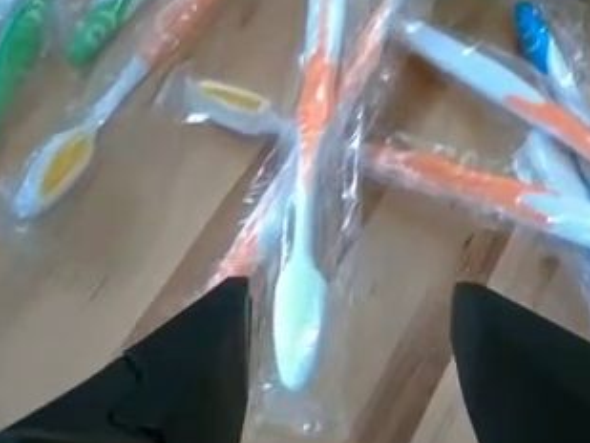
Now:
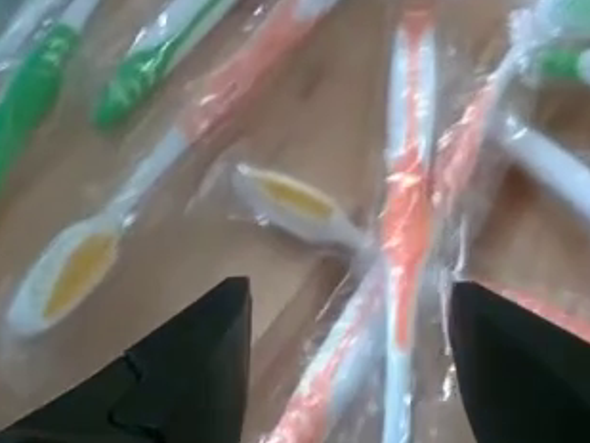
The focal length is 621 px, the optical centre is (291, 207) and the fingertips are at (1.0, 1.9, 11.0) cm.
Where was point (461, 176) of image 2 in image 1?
[364, 69]
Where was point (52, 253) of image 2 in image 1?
[44, 155]
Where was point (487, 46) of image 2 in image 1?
out of view
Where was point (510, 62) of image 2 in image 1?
out of view
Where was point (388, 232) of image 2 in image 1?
[303, 116]
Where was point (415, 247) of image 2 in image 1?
[325, 125]
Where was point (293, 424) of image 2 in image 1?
[233, 256]
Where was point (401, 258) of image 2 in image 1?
[313, 135]
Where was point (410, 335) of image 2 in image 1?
[318, 183]
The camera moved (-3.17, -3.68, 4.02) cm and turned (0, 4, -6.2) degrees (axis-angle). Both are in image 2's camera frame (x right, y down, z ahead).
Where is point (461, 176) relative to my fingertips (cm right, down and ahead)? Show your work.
Same point in image 1: (364, 69)
Lens distortion: small
Corrected for the turn = (364, 69) rotated by (0, -4, 6.2) degrees = (335, 76)
Disparity in x = 335 − 461 = -126 px
Pixels from centre = 335 − 291 = 44 px
Depth = (focal length × move right − pixels from centre × move ahead) ÷ disparity = (621 × (-3.17) − 44 × 4.02) ÷ (-126) = (-1968.57 − 176.88) ÷ (-126) = -2145.45 ÷ (-126) = 17.0 cm
Right of the camera = (x − centre x) × depth ÷ focal length = (461 − 291) × 17.0 ÷ 621 = 4.7 cm
Down from the camera = (y − centre y) × depth ÷ focal length = (176 − 207) × 17.0 ÷ 621 = -0.8 cm
Offset = (right, down, depth) − fingertips = (4.7, -0.8, 17.0) − (1.0, 1.9, 11.0) = (3.7, -2.7, 6.0) cm
Between the fingers? no
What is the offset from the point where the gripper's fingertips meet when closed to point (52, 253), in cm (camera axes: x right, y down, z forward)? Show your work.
Same point in image 1: (44, 155)
Lens distortion: small
Corrected for the turn = (44, 155) rotated by (0, -4, 6.2) degrees = (0, 124)
Disparity in y = 124 − 253 = -129 px
Pixels from centre = 124 − 207 = -83 px
Depth = (focal length × move down − pixels from centre × move ahead) ÷ disparity = (621 × (-3.68) − (-83) × 4.02) ÷ (-129) = (-2285.28 − (-333.66)) ÷ (-129) = -1951.62 ÷ (-129) = 15.1 cm
Right of the camera = (x − centre x) × depth ÷ focal length = (52 − 291) × 15.1 ÷ 621 = -5.8 cm
Down from the camera = (y − centre y) × depth ÷ focal length = (253 − 207) × 15.1 ÷ 621 = 1.1 cm
Offset = (right, down, depth) − fingertips = (-5.8, 1.1, 15.1) − (1.0, 1.9, 11.0) = (-6.8, -0.8, 4.1) cm
Between the fingers? no
